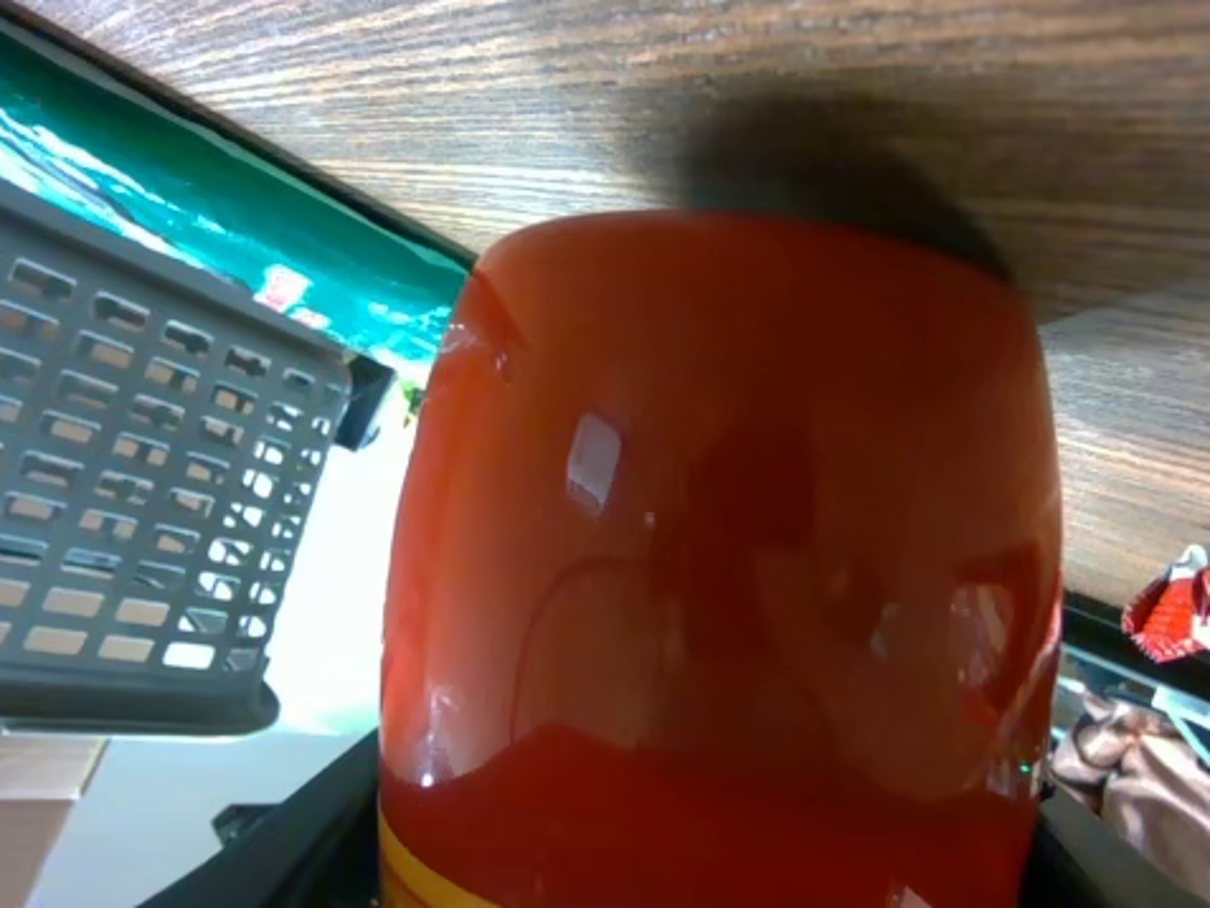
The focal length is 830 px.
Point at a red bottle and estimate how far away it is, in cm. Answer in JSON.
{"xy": [724, 653], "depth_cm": 6.3}
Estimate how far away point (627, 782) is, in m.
0.06
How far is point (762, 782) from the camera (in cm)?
6.2
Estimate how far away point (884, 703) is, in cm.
6.3
